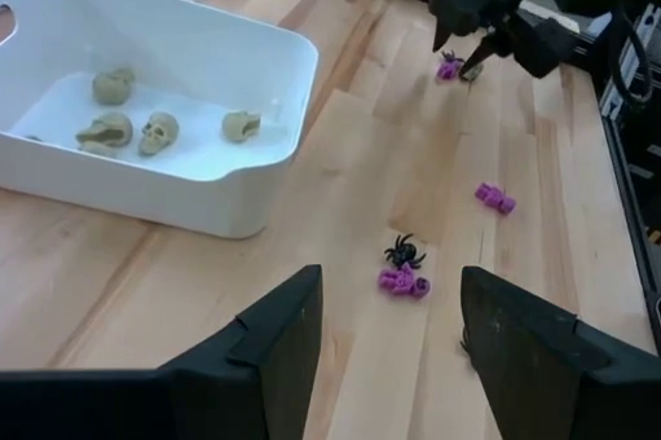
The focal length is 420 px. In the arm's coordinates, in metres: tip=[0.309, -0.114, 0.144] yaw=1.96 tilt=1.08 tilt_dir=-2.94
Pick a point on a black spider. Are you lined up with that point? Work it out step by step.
Black spider: pixel (404, 250)
Where the gripper would land if it went straight down: (282, 423)
Error right in the picture: about 0.073 m
Error up in the picture: about 0.118 m
Picture right, in the arm's axes = (cos(yaw), sin(yaw)) = (cos(1.96), sin(1.96)) = (-0.379, 0.925)
Picture up, in the arm's axes = (-sin(yaw), cos(yaw)) = (-0.925, -0.379)
Move = error right * picture right + error up * picture up = 0.073 * (-0.379, 0.925) + 0.118 * (-0.925, -0.379) = (-0.137, 0.023) m
New position = tip + move = (0.309, -0.114) + (-0.137, 0.023) = (0.172, -0.091) m
Length of the move = sqrt((-0.137)^2 + 0.023^2) = 0.139 m
Lined up (within 0.02 m)? 0.139 >= 0.02, so no
